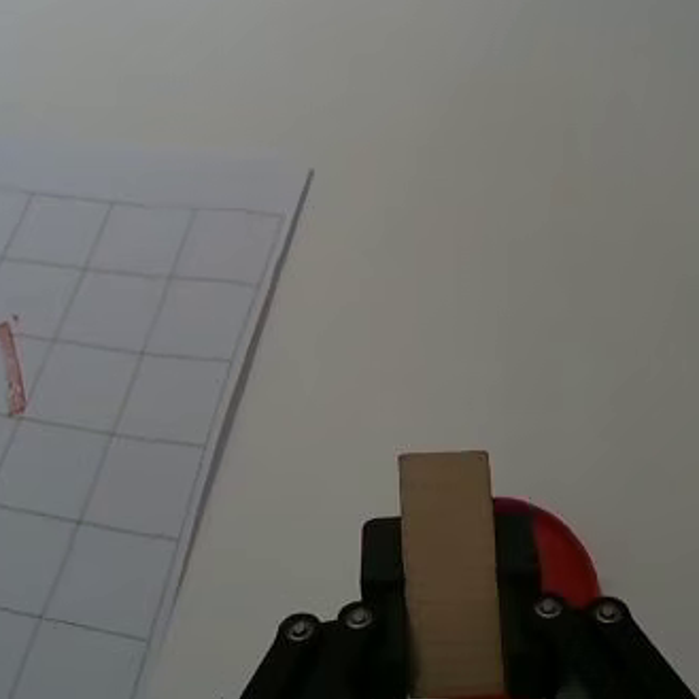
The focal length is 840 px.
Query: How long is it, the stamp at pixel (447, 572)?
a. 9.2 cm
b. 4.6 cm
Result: b.
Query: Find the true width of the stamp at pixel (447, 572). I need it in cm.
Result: 1.7 cm
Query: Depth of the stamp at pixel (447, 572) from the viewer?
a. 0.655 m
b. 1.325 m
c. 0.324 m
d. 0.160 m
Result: d.
